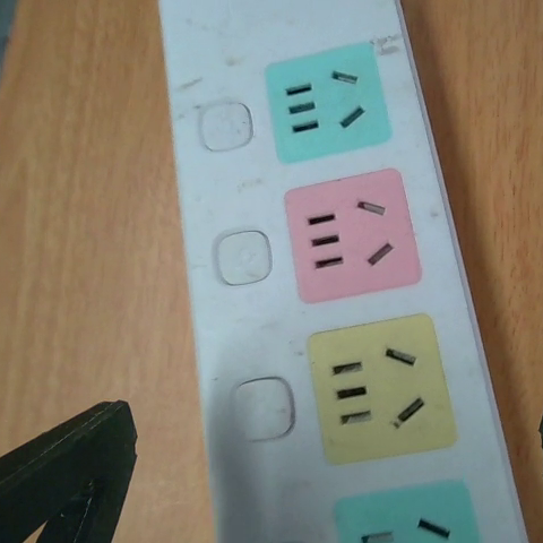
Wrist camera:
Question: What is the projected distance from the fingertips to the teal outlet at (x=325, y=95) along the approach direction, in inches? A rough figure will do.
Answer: 3 inches

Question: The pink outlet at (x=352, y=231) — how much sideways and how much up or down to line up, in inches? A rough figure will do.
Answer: 0 inches right; 1 inch up

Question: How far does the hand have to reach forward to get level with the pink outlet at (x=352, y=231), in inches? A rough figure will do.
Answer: 2 inches

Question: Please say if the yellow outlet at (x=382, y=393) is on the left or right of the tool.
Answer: right

